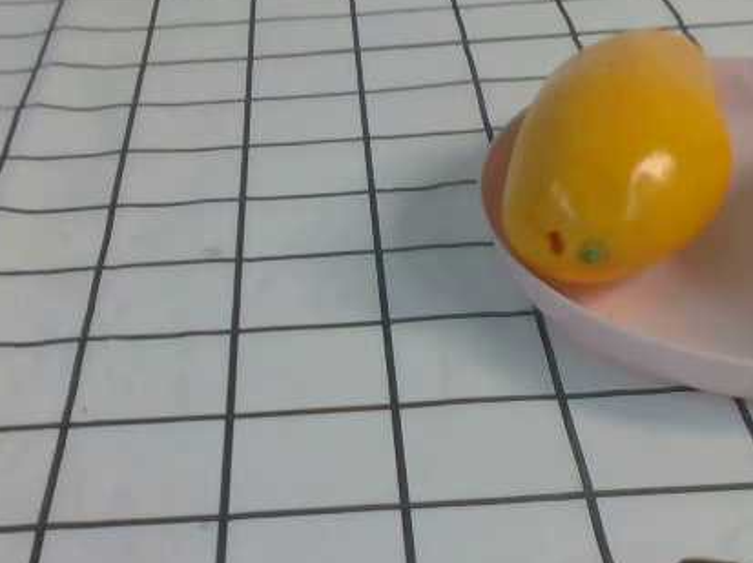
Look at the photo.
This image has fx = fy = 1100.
grip width for the fruit (centimeters)	6.2
camera range to the pink plate (centimeters)	33.5
